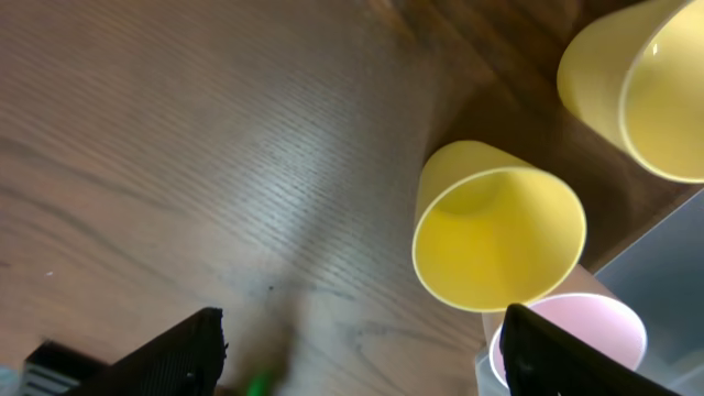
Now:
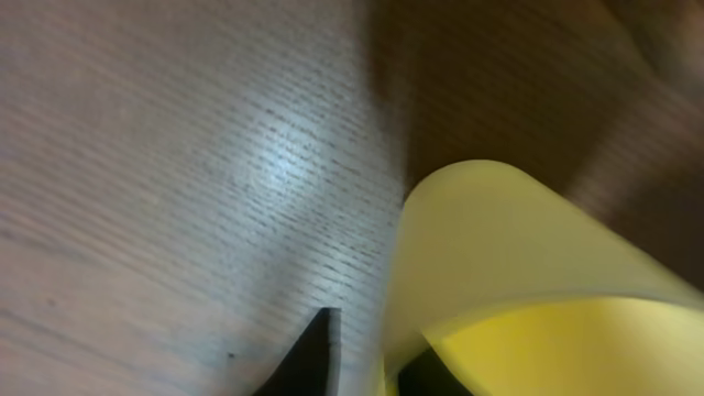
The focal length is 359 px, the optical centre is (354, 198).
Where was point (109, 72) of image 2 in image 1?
[223, 98]
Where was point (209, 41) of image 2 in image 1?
[283, 83]
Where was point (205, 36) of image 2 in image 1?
[280, 81]
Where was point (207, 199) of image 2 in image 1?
[269, 175]
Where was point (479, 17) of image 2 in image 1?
[428, 76]
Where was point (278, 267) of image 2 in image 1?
[309, 222]
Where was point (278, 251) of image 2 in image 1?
[310, 210]
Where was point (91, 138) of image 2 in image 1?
[205, 135]
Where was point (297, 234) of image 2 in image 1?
[323, 199]
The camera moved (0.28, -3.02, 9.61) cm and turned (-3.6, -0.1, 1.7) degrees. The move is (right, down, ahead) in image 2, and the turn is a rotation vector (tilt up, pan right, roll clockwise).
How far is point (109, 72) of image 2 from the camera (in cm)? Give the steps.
In image 1: (223, 98)
Lens distortion: small
With the camera's turn undone = (223, 98) rotated by (3.6, 0.1, -1.7) degrees = (218, 77)
Parallax in x = 218 − 109 = 109 px
Pixels from centre = 218 − 354 = -136 px
Depth = (focal length × move right − pixels from centre × move ahead) ÷ parallax = (359 × 0.28 − (-136) × 9.61) ÷ 109 = (100.52 − (-1306.96)) ÷ 109 = 1407.48 ÷ 109 = 12.9 cm
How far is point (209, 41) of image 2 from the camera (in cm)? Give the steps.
In image 1: (283, 83)
Lens distortion: small
With the camera's turn undone = (283, 83) rotated by (3.6, 0.1, -1.7) degrees = (278, 60)
Parallax in x = 278 − 209 = 69 px
Pixels from centre = 278 − 354 = -76 px
Depth = (focal length × move right − pixels from centre × move ahead) ÷ parallax = (359 × 0.28 − (-76) × 9.61) ÷ 69 = (100.52 − (-730.36)) ÷ 69 = 830.88 ÷ 69 = 12.0 cm
